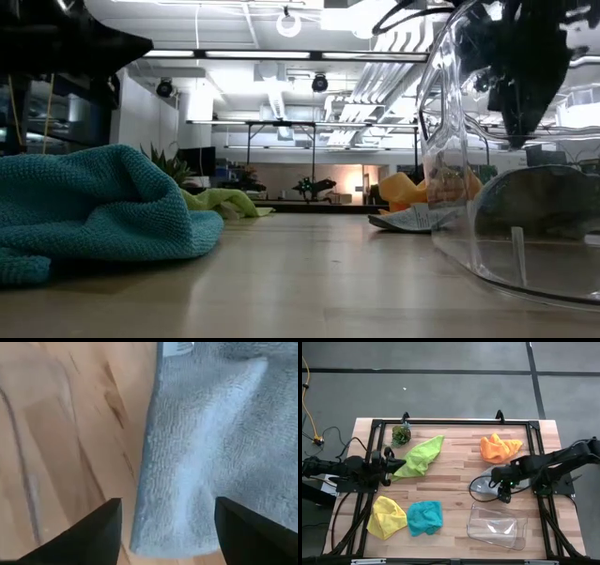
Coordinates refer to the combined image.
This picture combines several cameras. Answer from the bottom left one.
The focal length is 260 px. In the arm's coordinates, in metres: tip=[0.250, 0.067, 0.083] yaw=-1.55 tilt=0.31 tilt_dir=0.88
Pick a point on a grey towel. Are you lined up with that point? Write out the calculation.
Grey towel: pixel (260, 440)
Going straight down, the gripper lands at: (184, 477)
Offset right in the image ≈ 0.052 m
Offset up in the image ≈ 0.024 m
Image right, in the arm's axes = (cos(yaw), sin(yaw)) = (cos(-1.55), sin(-1.55)) = (0.021, -1.000)
Image up, in the arm's axes = (-sin(yaw), cos(yaw)) = (1.000, 0.021)
Move = offset right × image right + offset up × image up = 0.052 × (0.021, -1.000) + 0.024 × (1.000, 0.021) = (0.025, -0.051) m
Target = tip + move = (0.250, 0.067) + (0.025, -0.051) = (0.275, 0.016) m
Length of the move = √(0.025² + (-0.051)²) = 0.057 m
Lined up (within 0.02 m)? 0.057 ≥ 0.02, so no
